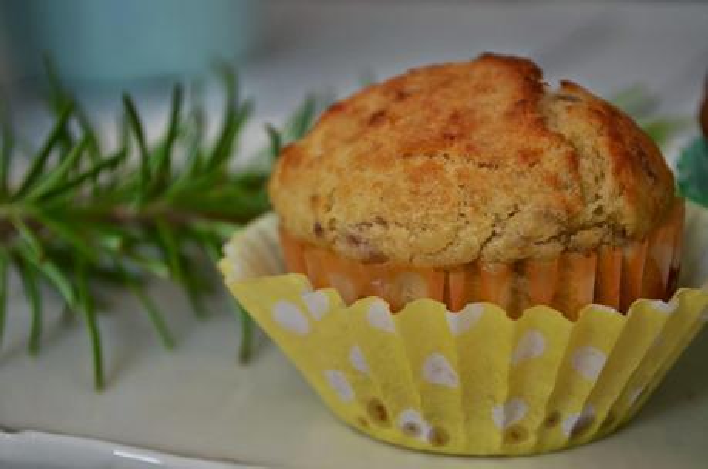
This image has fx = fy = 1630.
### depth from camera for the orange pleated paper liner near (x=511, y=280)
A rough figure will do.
27cm.

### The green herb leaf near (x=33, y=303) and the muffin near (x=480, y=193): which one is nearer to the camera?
The muffin.

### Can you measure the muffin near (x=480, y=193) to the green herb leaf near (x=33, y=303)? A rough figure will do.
10cm.

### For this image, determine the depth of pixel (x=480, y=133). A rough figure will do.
27cm.

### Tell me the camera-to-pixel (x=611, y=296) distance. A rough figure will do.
27cm.

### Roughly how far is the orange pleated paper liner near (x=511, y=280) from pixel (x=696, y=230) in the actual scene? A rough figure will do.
5cm.

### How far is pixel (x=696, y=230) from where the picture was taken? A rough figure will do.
30cm.

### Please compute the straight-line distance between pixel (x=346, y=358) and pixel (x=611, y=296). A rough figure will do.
5cm.

